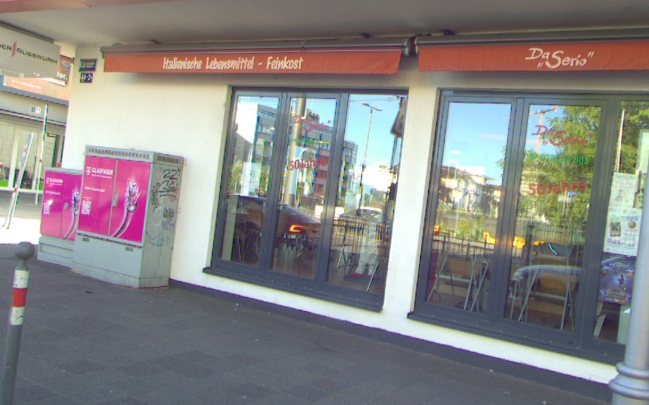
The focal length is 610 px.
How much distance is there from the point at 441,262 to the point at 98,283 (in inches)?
177

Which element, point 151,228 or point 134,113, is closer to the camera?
point 151,228

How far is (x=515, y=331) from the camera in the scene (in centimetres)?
574

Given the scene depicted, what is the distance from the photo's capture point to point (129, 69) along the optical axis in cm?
859

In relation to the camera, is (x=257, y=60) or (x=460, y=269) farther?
(x=257, y=60)

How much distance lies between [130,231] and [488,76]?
4955 millimetres

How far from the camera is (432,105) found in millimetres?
6394

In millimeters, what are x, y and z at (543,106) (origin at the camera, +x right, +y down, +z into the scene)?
(2161, -913, 5804)

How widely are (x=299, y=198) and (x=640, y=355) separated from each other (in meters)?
9.15

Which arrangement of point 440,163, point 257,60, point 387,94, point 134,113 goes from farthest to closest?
point 134,113 → point 257,60 → point 387,94 → point 440,163

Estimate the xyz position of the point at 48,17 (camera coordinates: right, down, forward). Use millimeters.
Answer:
(-3660, -2380, 8525)

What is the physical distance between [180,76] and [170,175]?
1362mm

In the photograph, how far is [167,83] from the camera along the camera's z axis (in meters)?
8.74

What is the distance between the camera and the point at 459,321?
20.1 feet

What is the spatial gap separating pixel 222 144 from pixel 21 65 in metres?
3.62

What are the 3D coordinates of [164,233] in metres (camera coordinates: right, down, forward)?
(-2.11, 0.39, 8.26)

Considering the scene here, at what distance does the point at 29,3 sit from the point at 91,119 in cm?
213

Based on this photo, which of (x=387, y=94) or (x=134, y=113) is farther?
(x=134, y=113)

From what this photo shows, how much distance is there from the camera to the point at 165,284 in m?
8.36

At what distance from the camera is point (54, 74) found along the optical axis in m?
9.92

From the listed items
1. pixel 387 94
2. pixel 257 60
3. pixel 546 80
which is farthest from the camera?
pixel 257 60

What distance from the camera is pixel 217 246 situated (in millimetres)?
8043

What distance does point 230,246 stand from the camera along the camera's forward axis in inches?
328
